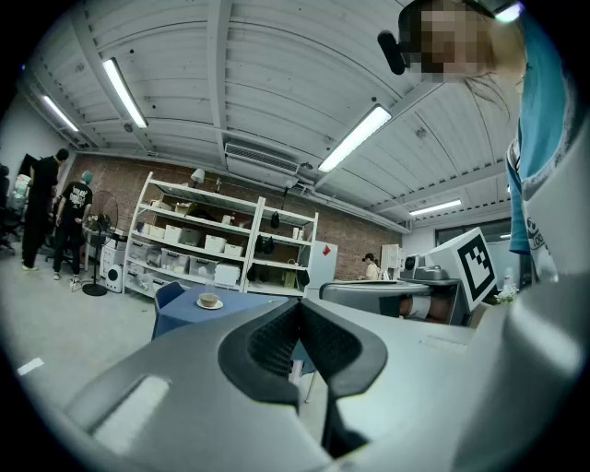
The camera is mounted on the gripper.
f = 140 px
Check which of the cup at column 209, row 300 and the surface at column 219, row 199 is farther from the camera. Format: JSON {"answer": "surface at column 219, row 199"}
If I drew a straight line from the surface at column 300, row 190 to the cup at column 209, row 300, how long would it be? Answer in m. Format: JSON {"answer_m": 2.7}
Which one is more distant from the lens: the surface at column 242, row 176 or the surface at column 300, row 190? Format: JSON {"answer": "surface at column 300, row 190"}
